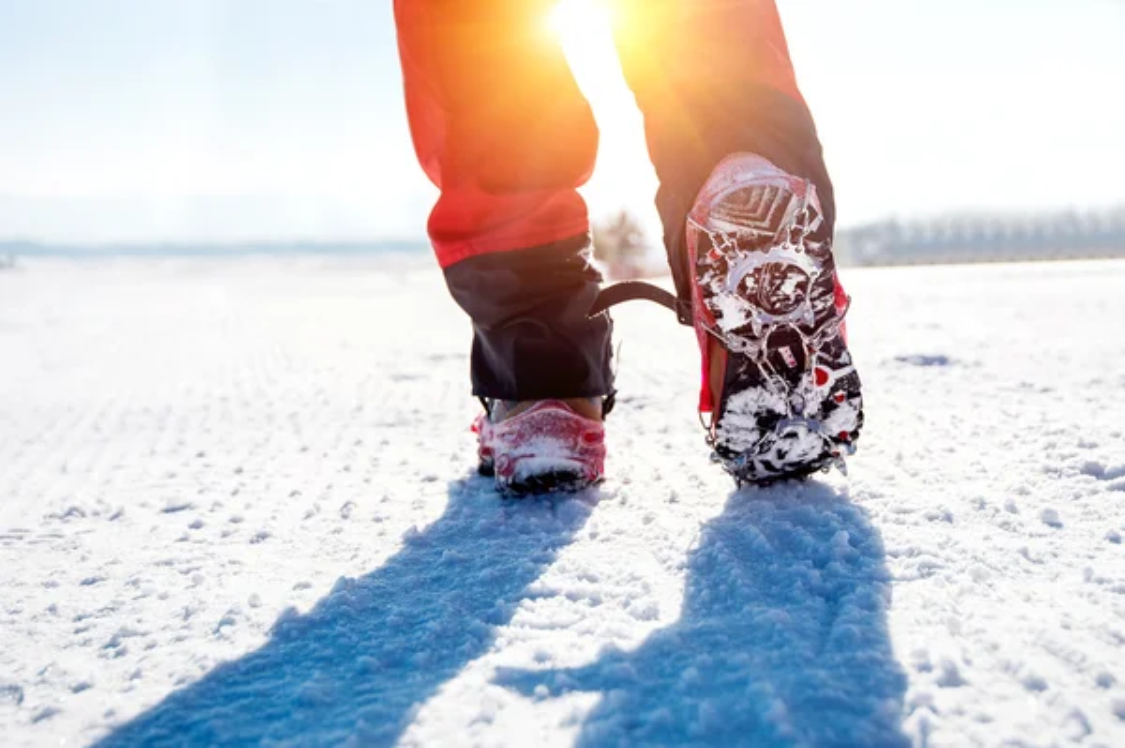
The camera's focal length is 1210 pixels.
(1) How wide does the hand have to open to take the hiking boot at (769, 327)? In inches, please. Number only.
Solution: 4.7
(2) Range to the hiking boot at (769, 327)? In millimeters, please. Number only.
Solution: 973
